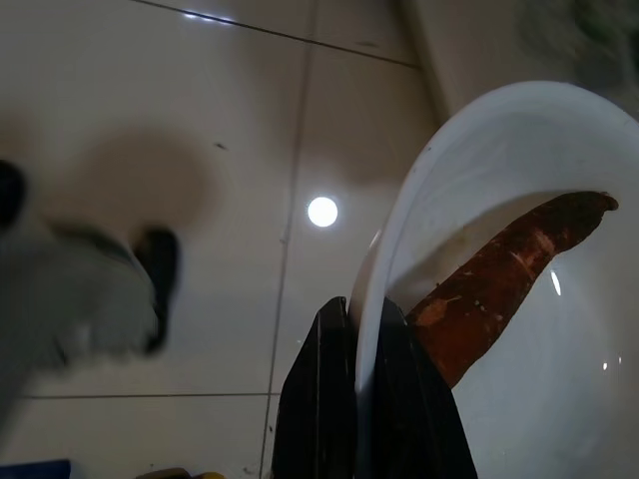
Q1. Checking: how far is the white bowl at x=519, y=150 from my camera right now? A rough figure will do. Answer in a sentence.
A1. The range from the camera to the white bowl at x=519, y=150 is 13 cm.

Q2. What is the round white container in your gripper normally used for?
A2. Holding food

Q3. How far into the scene is the point at x=499, y=270, counting from the camera? A rough figure will do. Answer in a sentence.
A3. Measured from the camera, the point at x=499, y=270 is 12 cm away.

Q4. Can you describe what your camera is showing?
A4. Dark gripper fingers hold the rim of a white bowl with a long reddish-brown, root-like item in it, above a shiny tiled floor, with a blurry grey and black shape on the left.

Q5. is the point at x=507, y=223 more distant from the lens than the point at x=219, y=149
True or false?
A5. False

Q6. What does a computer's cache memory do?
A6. It keeps frequently used data close to the processor so it can be reached faster.

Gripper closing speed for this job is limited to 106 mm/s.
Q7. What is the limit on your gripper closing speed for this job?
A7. 106 mm/s

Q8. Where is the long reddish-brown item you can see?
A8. It is inside the white bowl.

